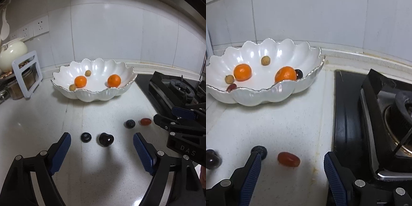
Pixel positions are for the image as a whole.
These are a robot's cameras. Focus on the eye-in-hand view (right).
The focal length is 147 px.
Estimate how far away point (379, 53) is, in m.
0.361
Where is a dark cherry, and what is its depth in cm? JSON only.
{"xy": [211, 158], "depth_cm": 16.8}
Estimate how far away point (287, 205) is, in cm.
14.5
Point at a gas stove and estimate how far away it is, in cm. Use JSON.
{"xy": [409, 123], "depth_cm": 16.1}
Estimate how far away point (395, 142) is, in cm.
18.6
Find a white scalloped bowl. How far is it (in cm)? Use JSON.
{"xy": [252, 96], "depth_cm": 21.2}
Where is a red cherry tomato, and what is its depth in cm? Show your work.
Position in the image: (288, 159)
Opposite edges: (277, 156), (300, 163)
Span in pixels = sqrt((300 - 277)^2 + (163 - 156)^2) = 24 px
Real span ≈ 3.1 cm
Depth = focal length * real span / span in pixels = 147 * 3.1 / 24 = 19.0 cm
